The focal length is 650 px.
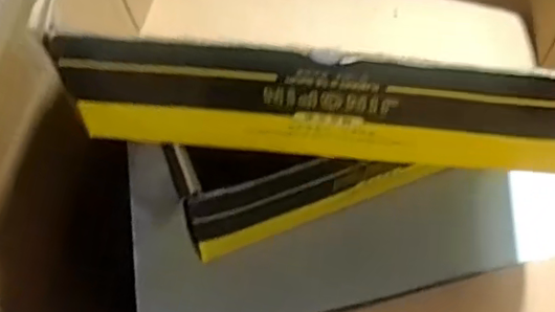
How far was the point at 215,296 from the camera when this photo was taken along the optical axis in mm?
527

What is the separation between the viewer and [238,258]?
1.765ft

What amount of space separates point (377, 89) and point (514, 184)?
266 mm

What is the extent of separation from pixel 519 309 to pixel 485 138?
0.155 m

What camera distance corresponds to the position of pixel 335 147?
0.450 metres

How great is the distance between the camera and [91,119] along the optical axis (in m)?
0.459

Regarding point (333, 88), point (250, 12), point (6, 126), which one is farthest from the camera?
point (250, 12)

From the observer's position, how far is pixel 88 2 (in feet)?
1.494

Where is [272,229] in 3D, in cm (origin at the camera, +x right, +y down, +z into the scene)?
(-0.2, 5.8, 52.4)

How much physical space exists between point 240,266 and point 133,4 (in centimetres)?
22.5

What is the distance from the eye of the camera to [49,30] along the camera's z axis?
0.393 meters

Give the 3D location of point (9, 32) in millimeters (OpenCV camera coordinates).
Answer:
(-184, -87, 474)

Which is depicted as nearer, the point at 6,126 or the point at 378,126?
the point at 378,126

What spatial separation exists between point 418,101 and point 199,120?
0.152 meters

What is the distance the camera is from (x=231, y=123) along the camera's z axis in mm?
452

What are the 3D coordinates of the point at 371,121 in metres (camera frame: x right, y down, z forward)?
(0.063, -0.023, 0.427)

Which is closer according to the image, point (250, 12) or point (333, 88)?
point (333, 88)

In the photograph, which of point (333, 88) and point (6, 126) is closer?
point (333, 88)

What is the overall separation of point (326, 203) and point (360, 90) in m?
0.146

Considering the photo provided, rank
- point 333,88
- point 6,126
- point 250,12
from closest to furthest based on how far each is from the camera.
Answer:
point 333,88
point 6,126
point 250,12

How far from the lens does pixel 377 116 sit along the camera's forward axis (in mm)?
420

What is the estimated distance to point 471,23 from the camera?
53.6 centimetres

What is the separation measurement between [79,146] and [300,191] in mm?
212
